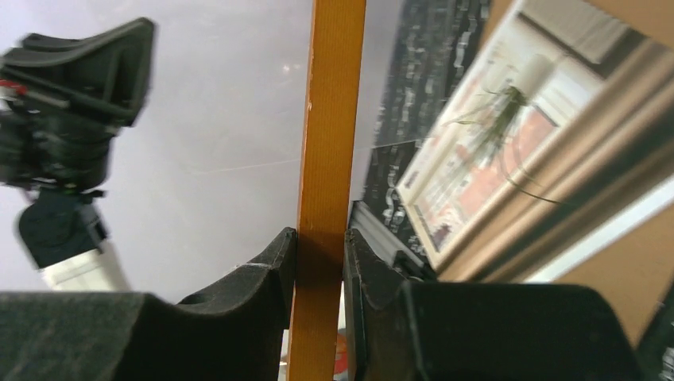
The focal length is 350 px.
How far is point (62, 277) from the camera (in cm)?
35.2
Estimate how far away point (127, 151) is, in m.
0.614
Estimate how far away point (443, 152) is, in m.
0.557
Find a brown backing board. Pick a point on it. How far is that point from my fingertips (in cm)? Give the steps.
Where the fingertips would meet: at (319, 234), depth ~ 14.9 cm
Brown backing board: at (338, 19), depth ~ 12.5 cm
Forward = object depth - fingertip depth = 12.5 - 14.9 = -2.4 cm
Right of the fingertips ~ 0.8 cm
Down from the fingertips ~ -8.1 cm
Straight-line distance = sqrt(forward**2 + right**2 + down**2) = sqrt((-2.4)**2 + 0.8**2 + (-8.1)**2) = 8.5 cm
